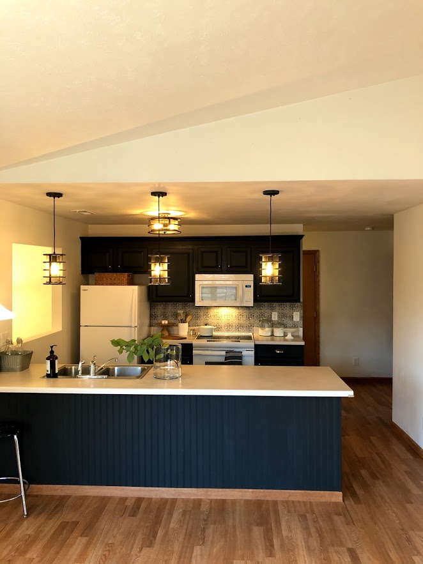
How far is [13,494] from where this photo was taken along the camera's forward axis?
146 inches

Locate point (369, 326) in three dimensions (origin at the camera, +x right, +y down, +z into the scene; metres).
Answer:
(2.56, 0.73, 7.72)

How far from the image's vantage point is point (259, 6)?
1.88m

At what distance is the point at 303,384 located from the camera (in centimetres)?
367

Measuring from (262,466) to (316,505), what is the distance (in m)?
0.47

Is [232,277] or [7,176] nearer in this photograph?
[7,176]

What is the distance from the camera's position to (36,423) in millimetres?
3770

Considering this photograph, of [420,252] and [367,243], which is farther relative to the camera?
[367,243]

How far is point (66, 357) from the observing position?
586cm

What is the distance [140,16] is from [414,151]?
7.37 ft

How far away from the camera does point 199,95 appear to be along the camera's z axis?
2725mm

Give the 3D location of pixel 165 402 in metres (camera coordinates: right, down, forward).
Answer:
(-0.36, 0.95, 3.75)

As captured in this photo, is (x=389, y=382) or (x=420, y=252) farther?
(x=389, y=382)

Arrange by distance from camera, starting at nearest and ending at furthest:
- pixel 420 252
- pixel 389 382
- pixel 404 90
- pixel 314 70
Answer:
1. pixel 314 70
2. pixel 404 90
3. pixel 420 252
4. pixel 389 382

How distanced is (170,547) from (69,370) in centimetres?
186

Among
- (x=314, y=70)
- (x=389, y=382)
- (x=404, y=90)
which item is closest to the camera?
(x=314, y=70)

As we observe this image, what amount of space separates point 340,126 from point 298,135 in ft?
0.97

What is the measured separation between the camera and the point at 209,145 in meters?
3.39

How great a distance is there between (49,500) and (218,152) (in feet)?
9.52

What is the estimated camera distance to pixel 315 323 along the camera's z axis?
780 cm

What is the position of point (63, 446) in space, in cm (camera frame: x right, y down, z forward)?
(-117, 131, 377)

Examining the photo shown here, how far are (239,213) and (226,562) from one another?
11.1 feet

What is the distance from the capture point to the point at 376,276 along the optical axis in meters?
7.71
